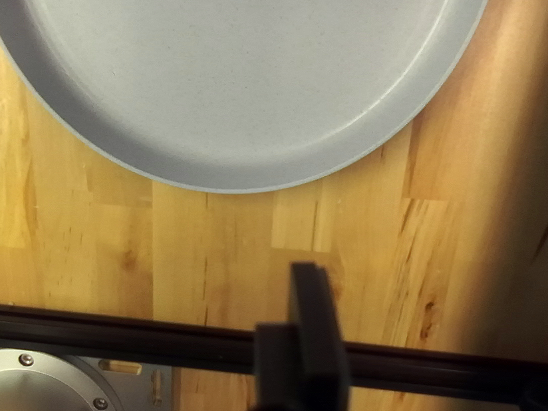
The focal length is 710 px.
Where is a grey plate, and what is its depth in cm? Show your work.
Position in the image: (232, 62)
Edge pixels: (19, 69), (451, 69)
Size in pixels = 451 − 19 = 432 px
Actual size ≈ 21.5 cm
Distance = focal length × actual size / size in pixels = 710 × 21.5 / 432 = 35.3 cm
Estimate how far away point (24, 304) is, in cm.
45.4
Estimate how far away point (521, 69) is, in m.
0.356
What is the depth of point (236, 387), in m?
0.461
